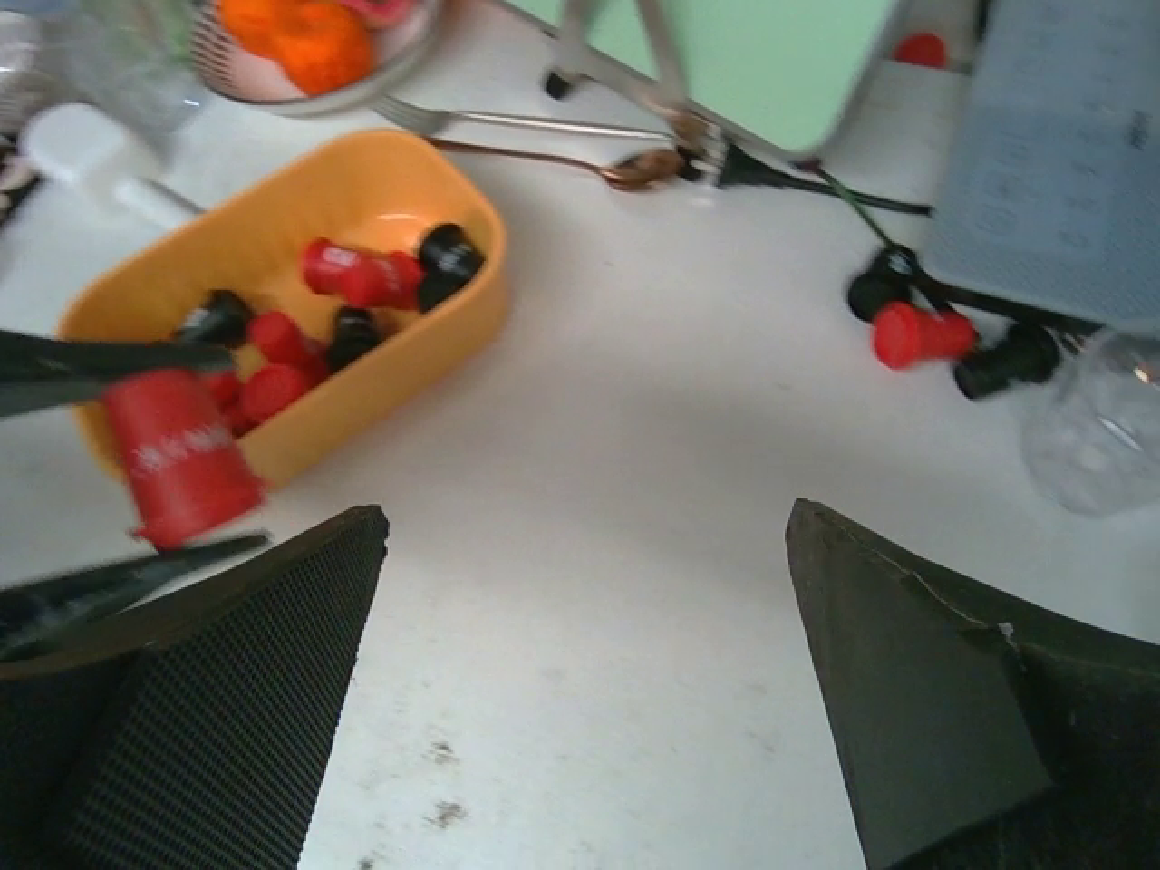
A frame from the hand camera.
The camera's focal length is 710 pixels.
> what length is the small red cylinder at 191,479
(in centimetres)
Roughly 4.4 cm at its longest.
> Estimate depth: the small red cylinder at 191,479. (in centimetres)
The small red cylinder at 191,479 sits about 18.5 cm away.
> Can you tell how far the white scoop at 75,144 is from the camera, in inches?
Roughly 19.8 in from the viewpoint.
